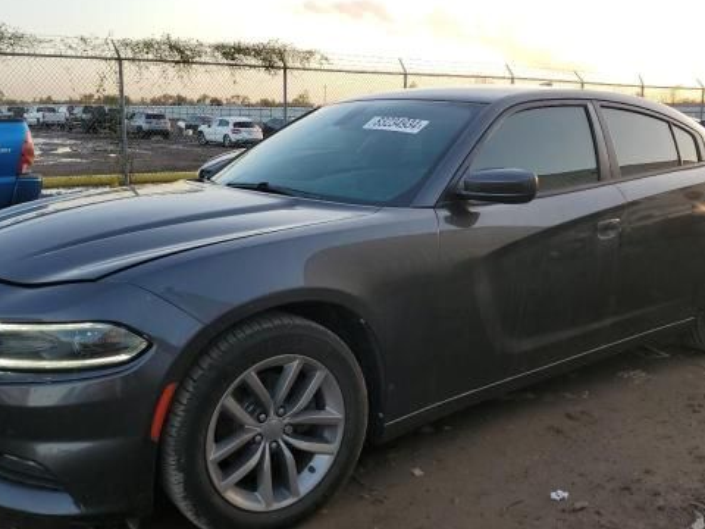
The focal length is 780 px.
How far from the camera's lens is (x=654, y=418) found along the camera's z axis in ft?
12.7

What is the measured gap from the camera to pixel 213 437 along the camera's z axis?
2534 mm

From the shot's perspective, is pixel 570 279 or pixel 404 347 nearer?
pixel 404 347

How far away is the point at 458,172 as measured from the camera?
128 inches

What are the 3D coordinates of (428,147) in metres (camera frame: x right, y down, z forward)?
(0.33, -0.51, 3.38)

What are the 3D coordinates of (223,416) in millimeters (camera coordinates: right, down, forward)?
(-426, 504, 2567)

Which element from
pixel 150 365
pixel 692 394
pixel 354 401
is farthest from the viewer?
pixel 692 394

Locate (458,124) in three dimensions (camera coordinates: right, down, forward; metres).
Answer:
(0.47, -0.62, 3.43)

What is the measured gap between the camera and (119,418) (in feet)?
7.52

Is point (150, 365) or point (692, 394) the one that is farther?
point (692, 394)

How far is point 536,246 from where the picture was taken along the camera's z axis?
3.40 metres

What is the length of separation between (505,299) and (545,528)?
3.08 feet

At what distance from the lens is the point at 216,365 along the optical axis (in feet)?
8.02

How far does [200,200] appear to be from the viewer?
3275 millimetres

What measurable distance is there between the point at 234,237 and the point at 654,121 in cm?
271

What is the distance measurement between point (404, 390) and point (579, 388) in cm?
159

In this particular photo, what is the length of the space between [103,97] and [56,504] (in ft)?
34.9

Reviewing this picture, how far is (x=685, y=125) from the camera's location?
4482 millimetres

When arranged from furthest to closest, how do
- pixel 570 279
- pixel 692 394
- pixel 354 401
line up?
pixel 692 394 → pixel 570 279 → pixel 354 401

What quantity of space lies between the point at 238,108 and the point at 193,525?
1453 cm

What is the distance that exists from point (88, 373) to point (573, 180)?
2.43 metres

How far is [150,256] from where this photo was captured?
2.50 metres

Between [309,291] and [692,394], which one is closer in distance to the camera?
[309,291]
